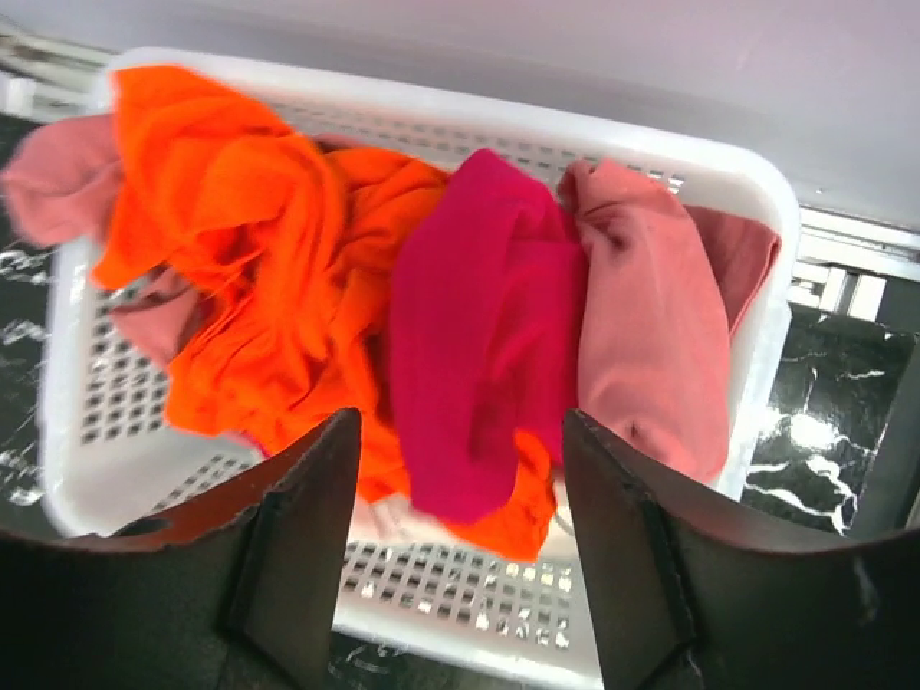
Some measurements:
Are the gripper fingertips closer than 25 centimeters to the basket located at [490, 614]?
Yes
Are the gripper fingertips closer than 13 centimeters to the cloth located at [486, 302]?
Yes
